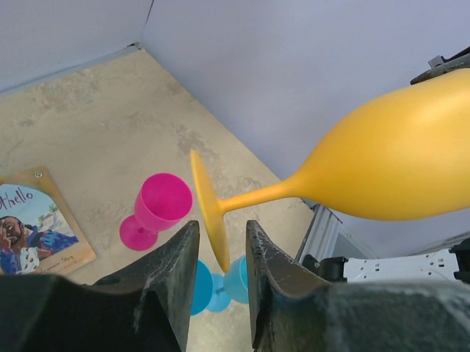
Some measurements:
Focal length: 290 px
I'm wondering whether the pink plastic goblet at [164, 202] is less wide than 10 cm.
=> Yes
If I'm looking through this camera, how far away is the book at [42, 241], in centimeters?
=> Roughly 46.0 cm.
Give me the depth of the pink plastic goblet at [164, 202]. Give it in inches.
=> 20.0 in, roughly.
